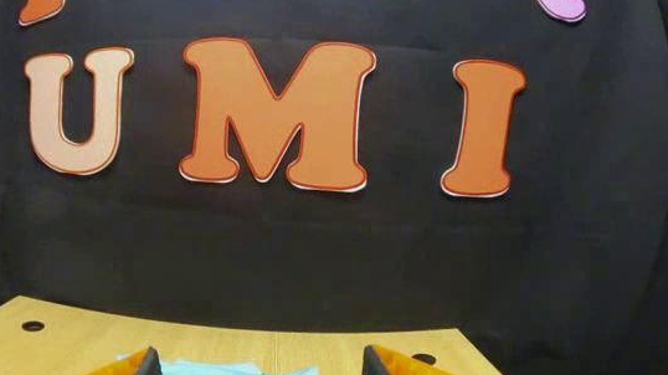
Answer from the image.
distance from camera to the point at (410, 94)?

75.4 cm

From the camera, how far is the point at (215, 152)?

72.4 cm

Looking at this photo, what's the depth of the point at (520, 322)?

80.2 cm

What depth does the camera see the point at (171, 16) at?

70.3 cm

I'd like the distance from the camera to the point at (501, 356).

81.2 cm

